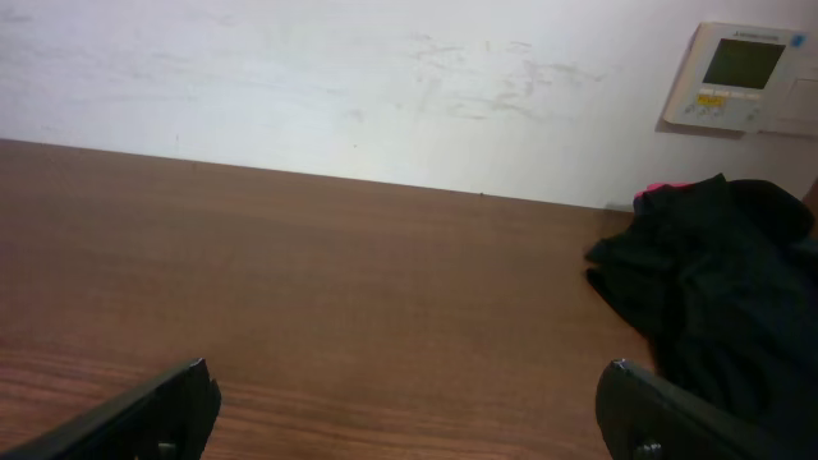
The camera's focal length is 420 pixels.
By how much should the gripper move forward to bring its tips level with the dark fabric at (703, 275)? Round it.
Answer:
Around 26 centimeters
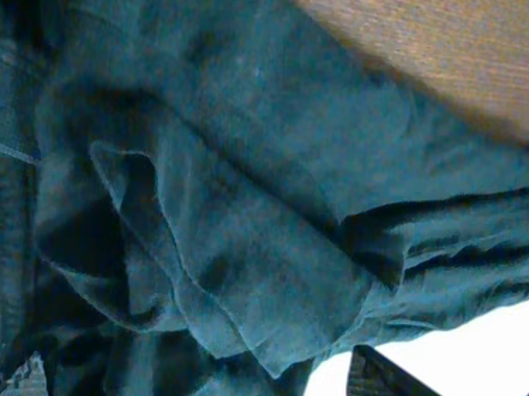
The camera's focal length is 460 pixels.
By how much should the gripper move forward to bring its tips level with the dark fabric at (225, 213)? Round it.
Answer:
Around 5 centimeters
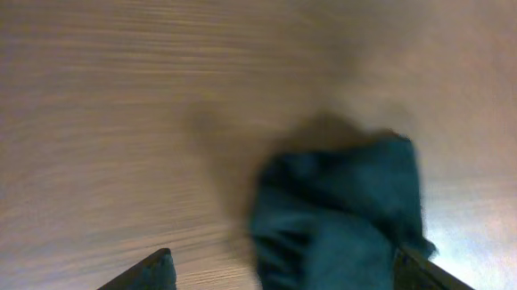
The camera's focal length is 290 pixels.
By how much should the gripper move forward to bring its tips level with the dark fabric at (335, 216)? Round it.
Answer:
Around 13 centimeters
